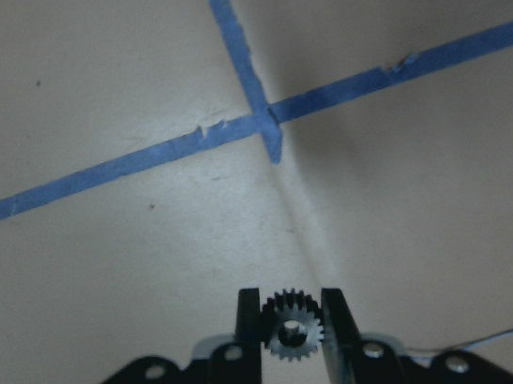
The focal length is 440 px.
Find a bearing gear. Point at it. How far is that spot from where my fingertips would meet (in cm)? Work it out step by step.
Where the fingertips would meet: at (290, 316), depth ≈ 16.0 cm
Bearing gear: at (290, 314), depth ≈ 13.7 cm
Forward = object depth − fingertip depth = 13.7 − 16.0 = -2.3 cm
Right of the fingertips ≈ -0.2 cm
Down from the fingertips ≈ -0.9 cm
Straight-line distance = √(forward² + right² + down²) = √((-2.3)² + (-0.2)² + (-0.9)²) = 2.5 cm
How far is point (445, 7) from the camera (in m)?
0.177
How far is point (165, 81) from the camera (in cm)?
19.6
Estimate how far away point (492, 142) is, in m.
0.194
